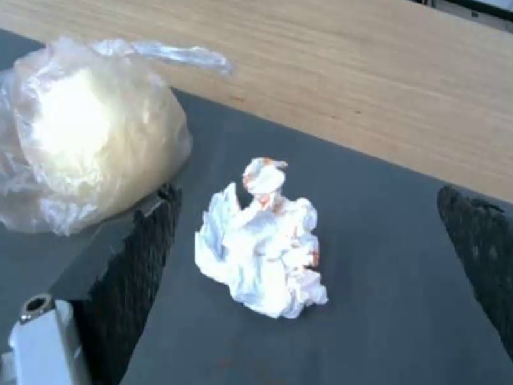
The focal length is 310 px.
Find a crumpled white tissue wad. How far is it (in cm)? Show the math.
Location: (263, 243)
Endpoints: (194, 248), (313, 233)
Apparent span = √((313 − 194)² + (248 − 233)²) = 120 px
Real span ≈ 6.7 cm
Distance from the camera = focal length × real span ÷ apparent span = 310 × 6.7 ÷ 120 = 17.3 cm
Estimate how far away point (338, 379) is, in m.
0.168
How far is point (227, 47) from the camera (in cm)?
29.9
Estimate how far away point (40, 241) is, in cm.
17.3
